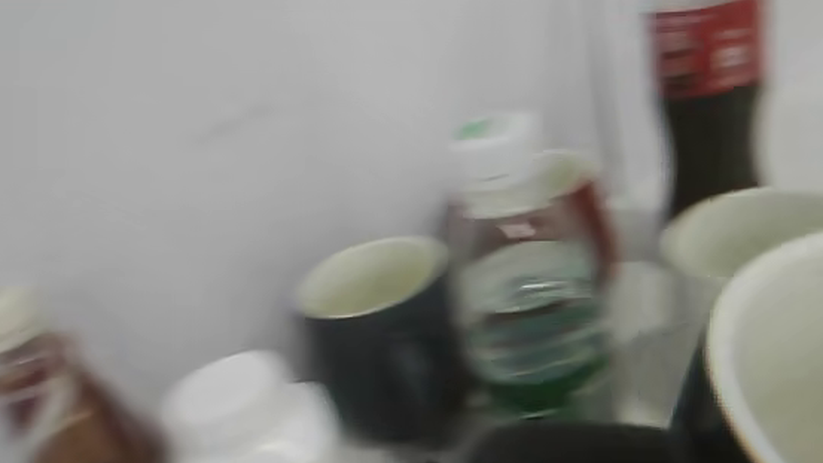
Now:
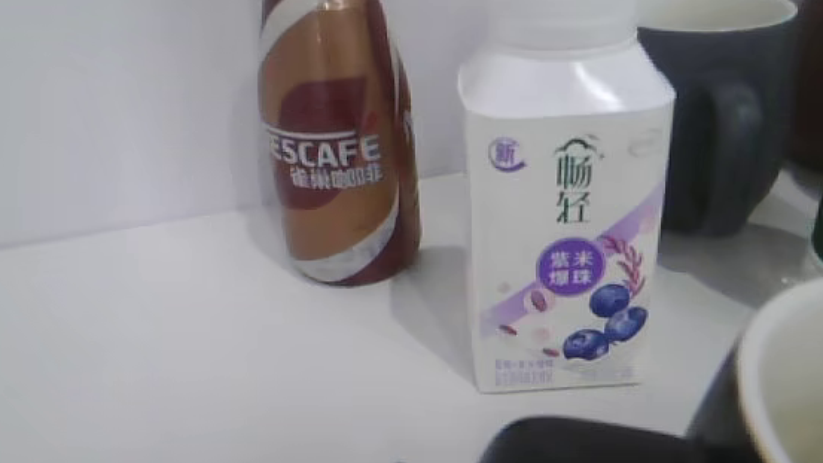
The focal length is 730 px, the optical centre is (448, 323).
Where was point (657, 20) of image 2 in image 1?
[348, 284]
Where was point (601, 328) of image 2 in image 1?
out of view
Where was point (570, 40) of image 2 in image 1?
[236, 443]
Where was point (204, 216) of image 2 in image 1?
out of view
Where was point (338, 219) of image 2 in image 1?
out of view
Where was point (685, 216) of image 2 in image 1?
[410, 443]
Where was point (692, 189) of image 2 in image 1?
[405, 427]
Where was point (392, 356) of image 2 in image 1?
out of view
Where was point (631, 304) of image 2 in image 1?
out of view
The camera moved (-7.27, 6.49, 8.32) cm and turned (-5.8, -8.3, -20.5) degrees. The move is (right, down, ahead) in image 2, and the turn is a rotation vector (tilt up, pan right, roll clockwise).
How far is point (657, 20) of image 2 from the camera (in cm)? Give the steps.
Same point in image 1: (348, 284)
Lens distortion: small
Without the rotation = (348, 284) rotated by (5.8, 8.3, 20.5) degrees = (485, 197)
Shift in y = 197 - 20 = 177 px
Pixels from centre = 197 - 323 = -126 px
Depth = (focal length * move down - pixels from centre * move ahead) / shift = (730 * 6.49 - (-126) * 8.32) / 177 = (4737.7 - (-1048.32)) / 177 = 5786.02 / 177 = 32.7 cm
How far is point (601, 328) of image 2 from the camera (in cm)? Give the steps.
Same point in image 1: out of view, so can't triangulate
Depth: about 22.2 cm
